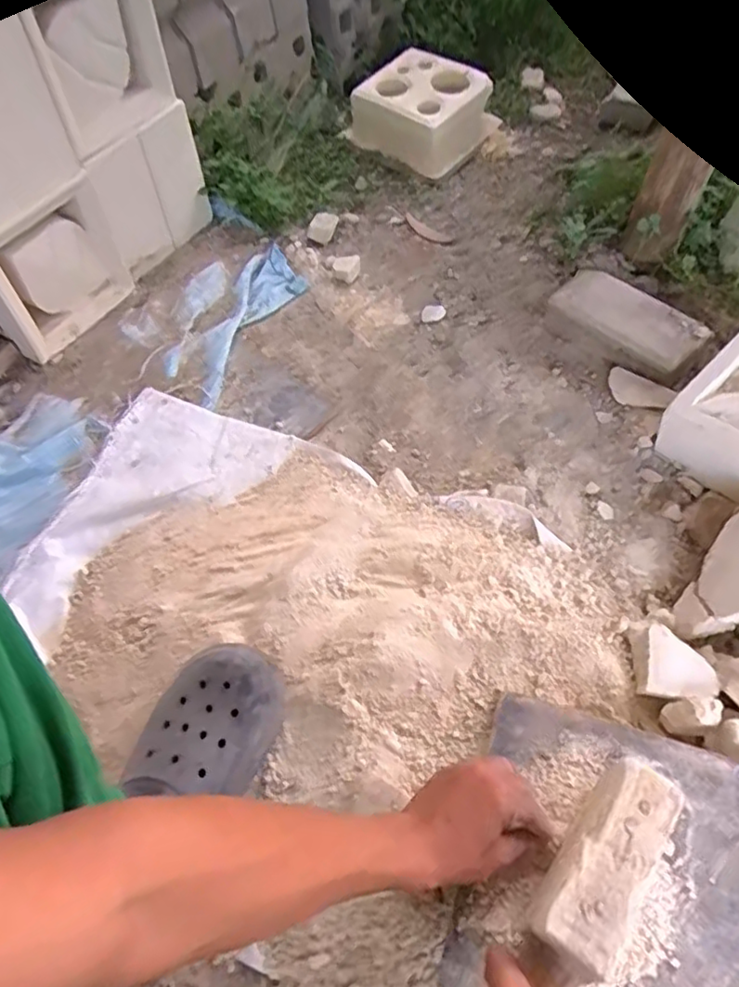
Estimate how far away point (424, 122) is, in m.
1.246
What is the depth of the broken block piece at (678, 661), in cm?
63.2
